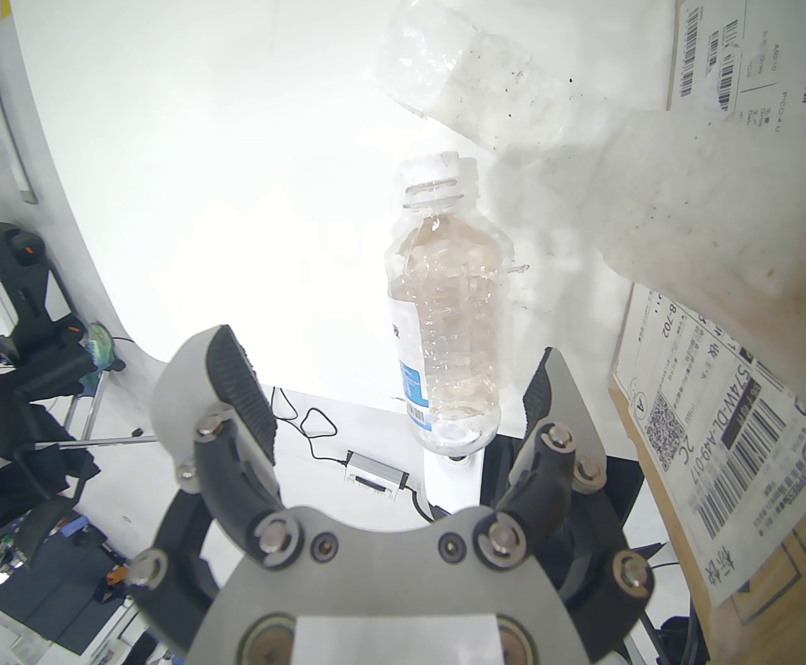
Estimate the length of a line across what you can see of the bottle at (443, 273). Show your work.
Physical size: about 18.9 cm
Edges: (443, 152), (443, 454)
Size in the image = 454 - 152 = 302 px
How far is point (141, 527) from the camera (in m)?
2.725
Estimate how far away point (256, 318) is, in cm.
28.0
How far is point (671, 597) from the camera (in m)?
1.095
